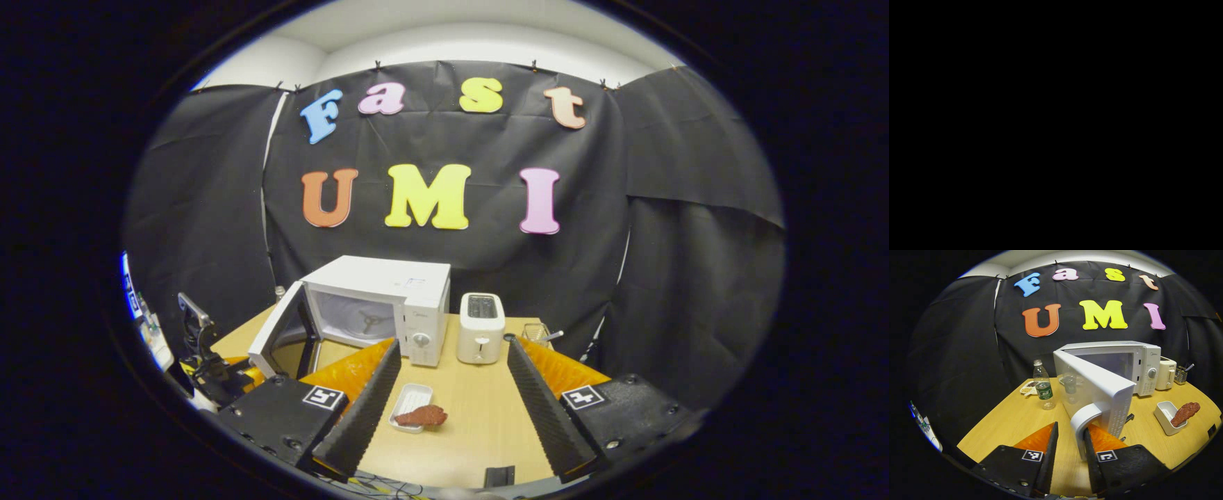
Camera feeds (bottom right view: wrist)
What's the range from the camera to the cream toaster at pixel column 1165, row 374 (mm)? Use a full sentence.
In camera coordinates, the cream toaster at pixel column 1165, row 374 has a depth of 308 mm.

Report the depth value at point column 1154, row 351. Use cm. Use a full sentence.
Measured from the camera, point column 1154, row 351 is 26.3 cm away.

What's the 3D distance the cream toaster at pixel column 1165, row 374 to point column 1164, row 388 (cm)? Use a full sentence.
The real-world distance between the cream toaster at pixel column 1165, row 374 and point column 1164, row 388 is approximately 7.9 cm.

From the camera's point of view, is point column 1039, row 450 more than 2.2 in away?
yes

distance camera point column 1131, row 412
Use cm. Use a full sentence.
In camera coordinates, point column 1131, row 412 has a depth of 29.4 cm.

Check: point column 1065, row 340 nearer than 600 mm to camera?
no

